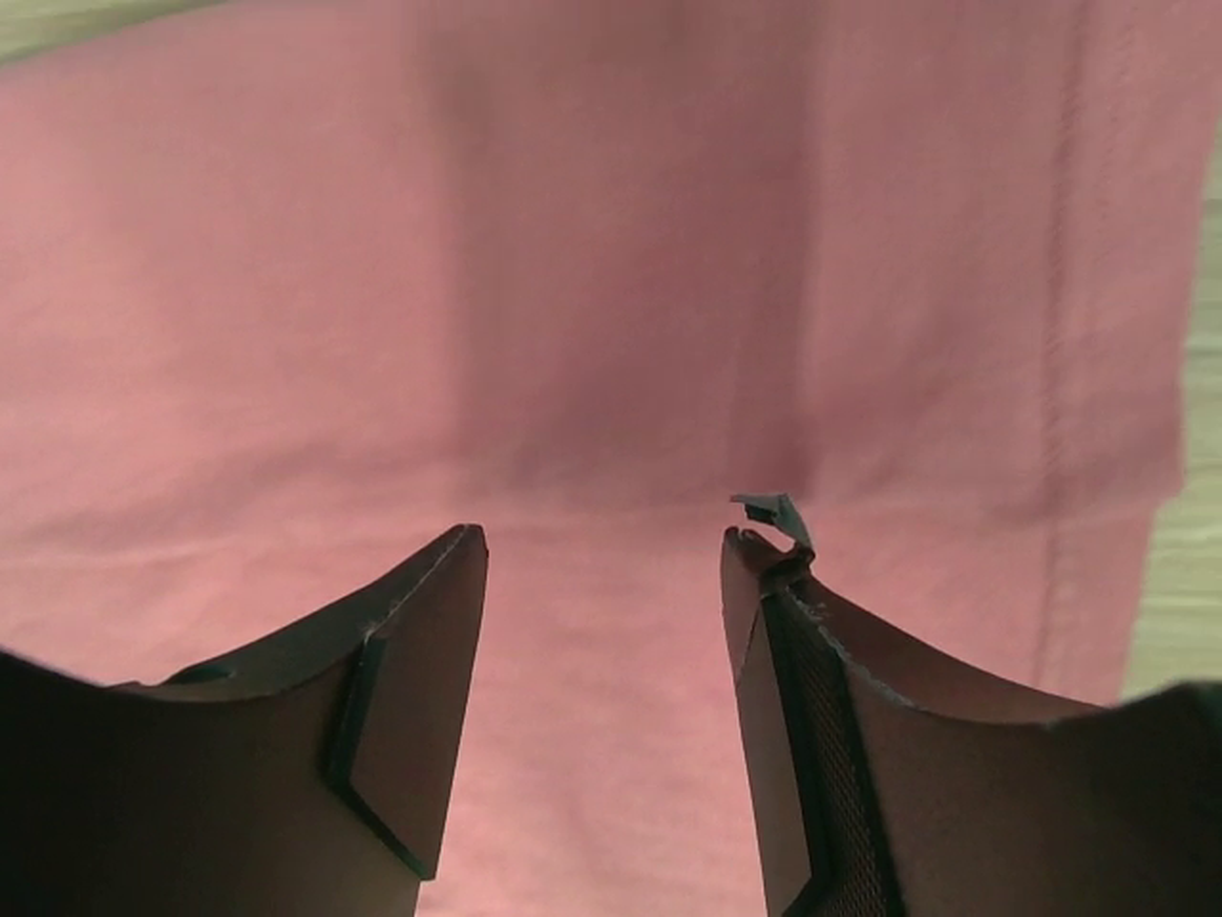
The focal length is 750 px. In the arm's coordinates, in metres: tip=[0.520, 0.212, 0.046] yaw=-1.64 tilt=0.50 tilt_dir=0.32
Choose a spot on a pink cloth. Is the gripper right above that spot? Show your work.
Pink cloth: pixel (367, 276)
Spot straight below the gripper: (622, 496)
Offset right in the image ~ -0.053 m
Offset up in the image ~ 0.048 m
Image right, in the arm's axes = (cos(yaw), sin(yaw)) = (cos(-1.64), sin(-1.64)) = (-0.069, -0.998)
Image up, in the arm's axes = (-sin(yaw), cos(yaw)) = (0.998, -0.069)
Move = offset right * image right + offset up * image up = -0.053 * (-0.069, -0.998) + 0.048 * (0.998, -0.069) = (0.052, 0.050) m
New position = tip + move = (0.520, 0.212) + (0.052, 0.050) = (0.572, 0.262) m
Distance to move = sqrt(0.052**2 + 0.050**2) = 0.072 m
Lined up (within 0.02 m)? 0.072 >= 0.02, so no
